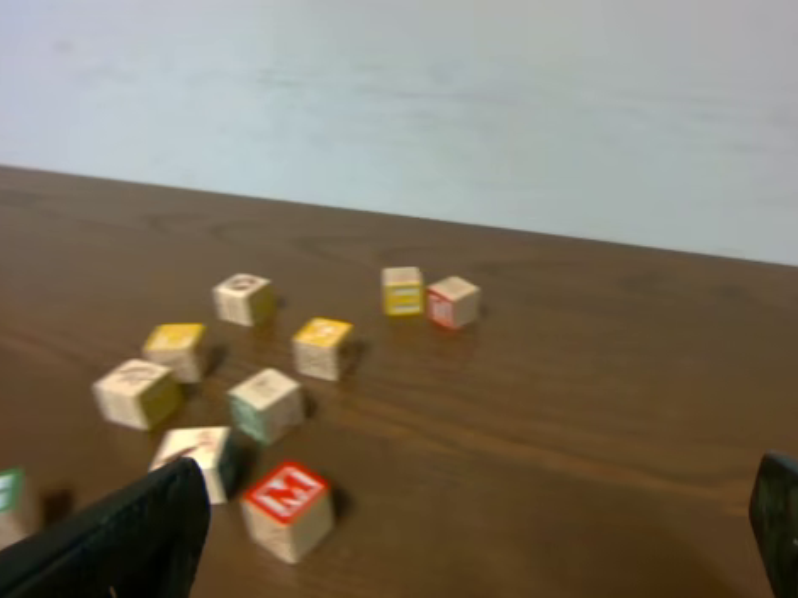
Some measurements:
If this photo were flipped upside down, would the green-marked block at <264, 405> appear below the red-faced block at <286, 507>?
A) yes
B) no
A)
Would it be wrong to say the green-marked block at <264, 405> is in the right half of the picture?
A) yes
B) no
A)
